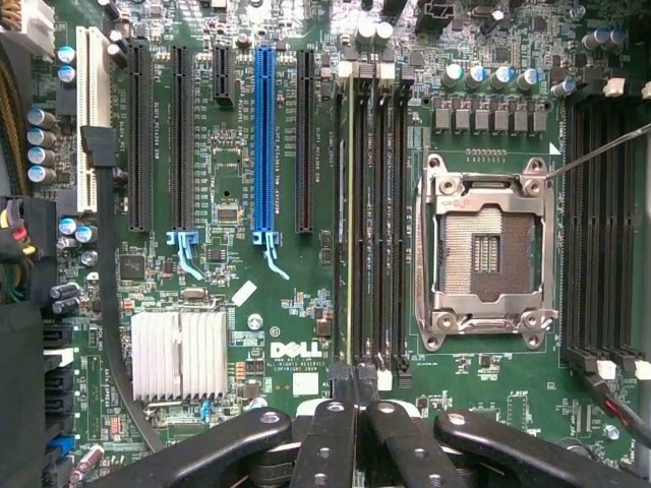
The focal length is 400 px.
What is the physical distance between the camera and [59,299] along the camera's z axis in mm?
191

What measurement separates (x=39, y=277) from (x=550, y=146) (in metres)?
0.27

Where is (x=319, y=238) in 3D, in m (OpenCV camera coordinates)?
(-0.002, -0.005, 0.207)

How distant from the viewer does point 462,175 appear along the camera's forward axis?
8.18 inches

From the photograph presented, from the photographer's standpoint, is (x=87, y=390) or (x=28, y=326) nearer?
(x=28, y=326)

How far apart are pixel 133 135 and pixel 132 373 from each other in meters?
0.12

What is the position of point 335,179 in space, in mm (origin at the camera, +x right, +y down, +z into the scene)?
(6, -36, 206)

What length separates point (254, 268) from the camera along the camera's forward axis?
0.20m

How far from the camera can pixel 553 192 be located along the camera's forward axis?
0.708 feet

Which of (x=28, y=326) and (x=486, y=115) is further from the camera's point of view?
(x=486, y=115)

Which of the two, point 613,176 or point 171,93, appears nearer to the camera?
point 171,93

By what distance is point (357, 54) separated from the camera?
0.21 meters

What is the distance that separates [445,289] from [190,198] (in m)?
0.14

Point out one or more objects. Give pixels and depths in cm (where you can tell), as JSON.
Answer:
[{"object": "open socket", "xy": [488, 253], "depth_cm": 21.2}, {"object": "ram stick", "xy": [352, 219]}, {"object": "silver heatsink", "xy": [177, 354], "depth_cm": 19.5}]

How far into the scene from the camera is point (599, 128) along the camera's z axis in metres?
0.21

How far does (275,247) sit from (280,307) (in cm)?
3.1

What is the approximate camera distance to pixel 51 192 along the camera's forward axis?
19.7 centimetres

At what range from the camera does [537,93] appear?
21.3 centimetres
